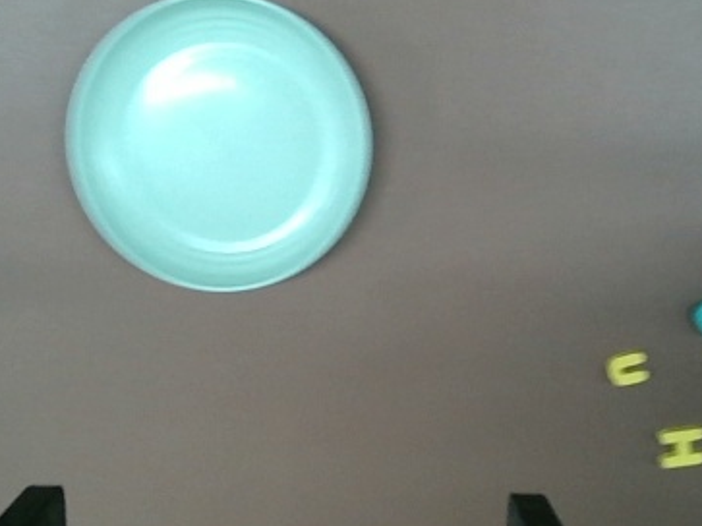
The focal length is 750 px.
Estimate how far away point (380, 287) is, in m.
0.547
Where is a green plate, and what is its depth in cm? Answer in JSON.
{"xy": [219, 126], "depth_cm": 51.9}
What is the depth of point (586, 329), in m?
0.552
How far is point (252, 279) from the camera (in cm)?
52.2
